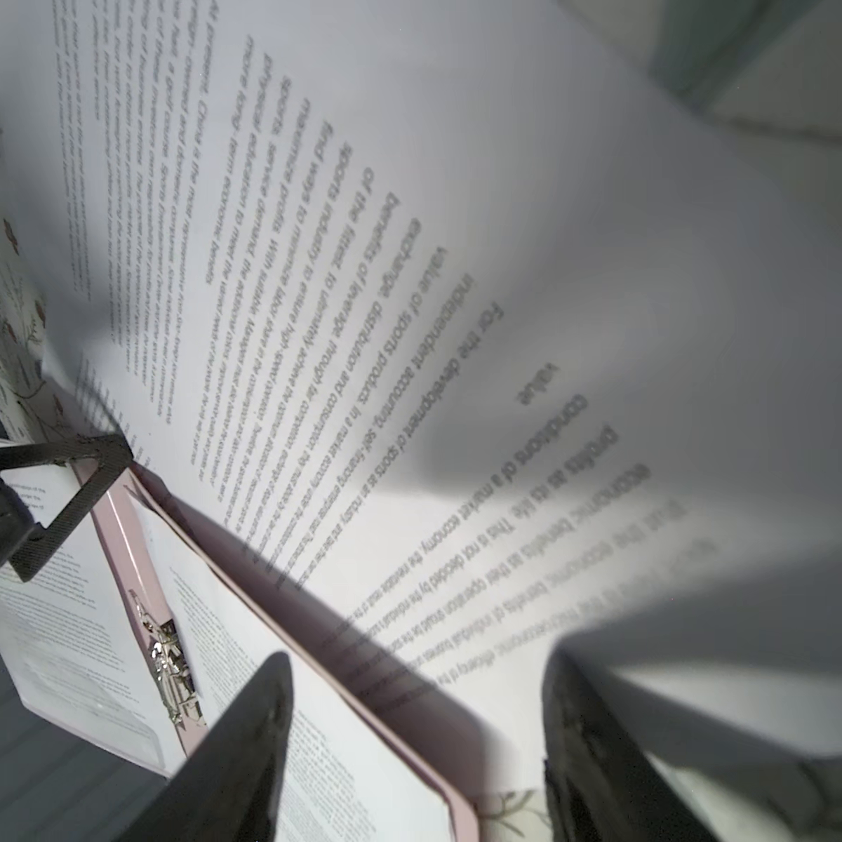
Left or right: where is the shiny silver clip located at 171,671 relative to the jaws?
To center on the shiny silver clip located at 171,671, the arm must translate left.
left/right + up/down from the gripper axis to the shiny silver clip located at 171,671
Aligning the claw with the shiny silver clip located at 171,671 in the gripper's own frame takes 16.2 centimeters left and 19.5 centimeters down.
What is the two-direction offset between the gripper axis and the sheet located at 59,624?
To center the sheet located at 59,624 on the tool axis, the gripper moves 27.4 centimeters left and 21.1 centimeters down.
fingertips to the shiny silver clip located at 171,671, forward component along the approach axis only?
Along where the gripper points, the separation between its tips and the shiny silver clip located at 171,671 is 14.5 centimeters.
